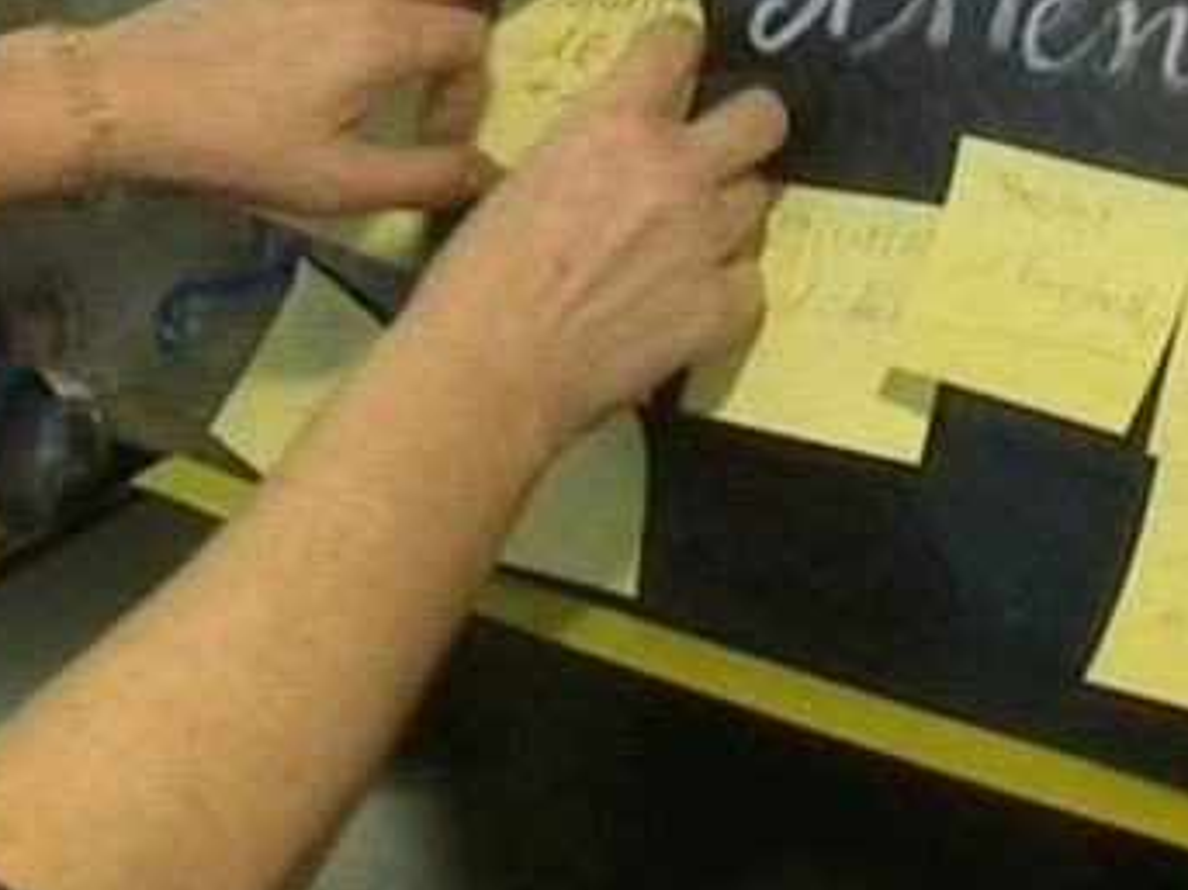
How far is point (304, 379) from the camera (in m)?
0.739
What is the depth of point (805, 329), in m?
0.602
